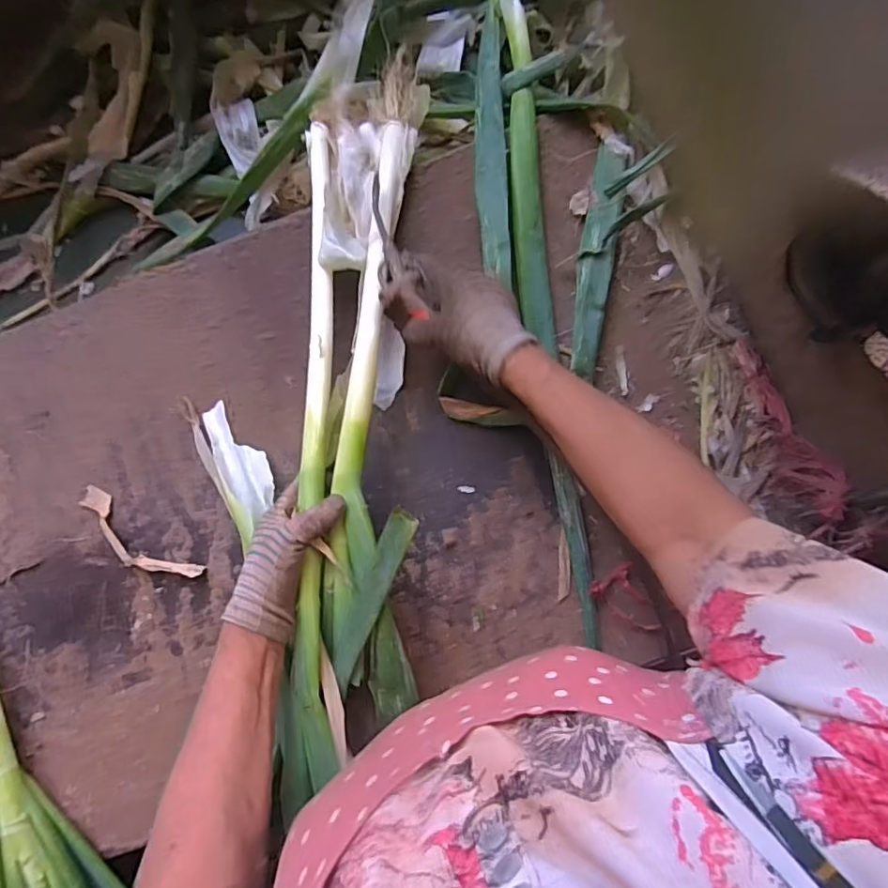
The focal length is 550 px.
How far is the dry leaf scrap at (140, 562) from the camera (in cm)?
62.6
